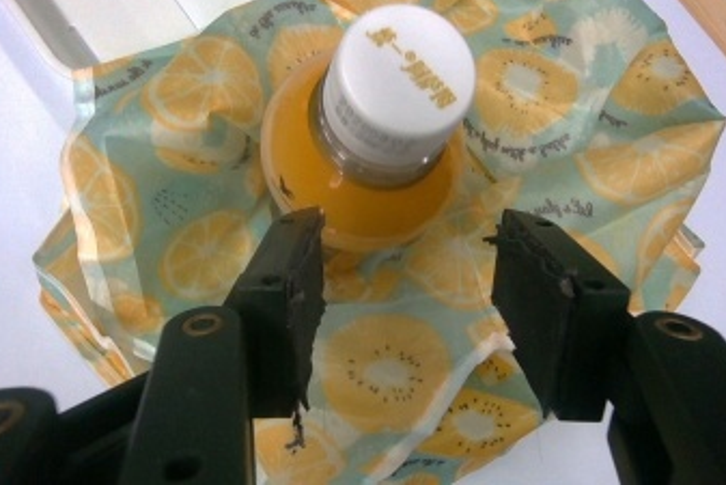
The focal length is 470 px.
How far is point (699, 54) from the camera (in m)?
0.313
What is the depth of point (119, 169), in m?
0.170
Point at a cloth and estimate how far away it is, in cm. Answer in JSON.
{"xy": [593, 123], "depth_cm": 20.3}
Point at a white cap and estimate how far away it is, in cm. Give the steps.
Position in the image: (399, 76)
Endpoints: (361, 160), (435, 14)
Size in the image = √((435 − 361)² + (160 − 14)²) = 164 px
Actual size ≈ 3.3 cm
Distance = focal length × actual size / size in the image = 470 × 3.3 / 164 = 9.5 cm
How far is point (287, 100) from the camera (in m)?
0.124
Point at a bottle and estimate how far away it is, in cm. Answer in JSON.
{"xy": [365, 111], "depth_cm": 8.9}
